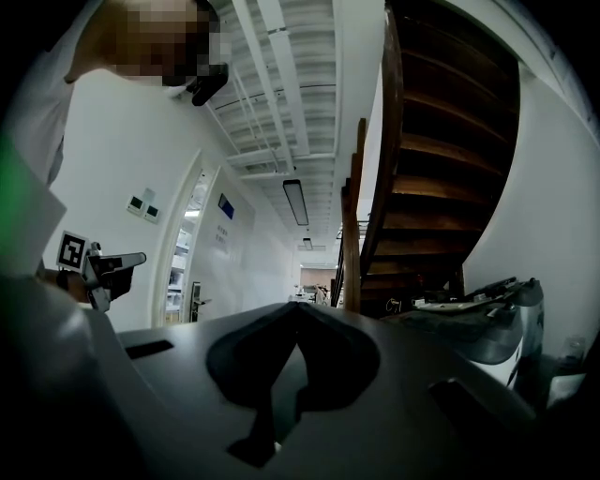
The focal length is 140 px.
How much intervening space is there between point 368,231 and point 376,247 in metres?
0.152

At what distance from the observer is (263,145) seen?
4.376 feet

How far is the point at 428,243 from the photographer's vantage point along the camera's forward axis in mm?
1032

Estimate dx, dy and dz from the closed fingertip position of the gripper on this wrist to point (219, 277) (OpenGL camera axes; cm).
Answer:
(-66.2, -27.6, -93.2)

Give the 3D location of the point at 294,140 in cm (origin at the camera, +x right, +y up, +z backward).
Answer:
(-7.0, 98.3, -127.4)

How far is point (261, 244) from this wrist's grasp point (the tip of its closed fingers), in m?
2.060

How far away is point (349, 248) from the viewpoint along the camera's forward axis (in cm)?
139.3

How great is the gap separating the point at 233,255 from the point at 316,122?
1480 mm

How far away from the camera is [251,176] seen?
146.5 centimetres

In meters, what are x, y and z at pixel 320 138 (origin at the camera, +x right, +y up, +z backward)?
(0.184, 0.986, -1.242)

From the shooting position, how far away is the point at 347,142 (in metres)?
1.048

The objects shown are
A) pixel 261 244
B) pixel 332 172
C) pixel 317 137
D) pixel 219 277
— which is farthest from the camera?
pixel 261 244

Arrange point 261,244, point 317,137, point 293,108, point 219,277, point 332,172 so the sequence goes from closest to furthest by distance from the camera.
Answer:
point 293,108 → point 219,277 → point 317,137 → point 332,172 → point 261,244

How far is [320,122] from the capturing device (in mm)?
1077

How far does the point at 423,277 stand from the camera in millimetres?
1129

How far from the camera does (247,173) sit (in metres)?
1.645

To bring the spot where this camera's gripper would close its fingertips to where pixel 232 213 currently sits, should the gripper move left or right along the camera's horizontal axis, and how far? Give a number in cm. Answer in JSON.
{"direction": "left", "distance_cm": 64.2}

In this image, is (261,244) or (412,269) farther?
(261,244)

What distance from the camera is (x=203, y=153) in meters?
0.914

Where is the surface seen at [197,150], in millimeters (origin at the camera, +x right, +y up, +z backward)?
(-813, 674, -852)

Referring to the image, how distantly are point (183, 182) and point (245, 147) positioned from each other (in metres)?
0.867

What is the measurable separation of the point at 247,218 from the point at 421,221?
171.8 cm

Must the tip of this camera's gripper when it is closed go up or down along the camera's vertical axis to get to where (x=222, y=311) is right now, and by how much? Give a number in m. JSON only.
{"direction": "down", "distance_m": 0.597}

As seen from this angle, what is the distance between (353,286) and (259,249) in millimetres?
1373

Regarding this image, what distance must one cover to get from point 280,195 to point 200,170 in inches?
56.35

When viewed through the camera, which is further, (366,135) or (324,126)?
(324,126)

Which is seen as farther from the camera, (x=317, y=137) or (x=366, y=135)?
(x=317, y=137)
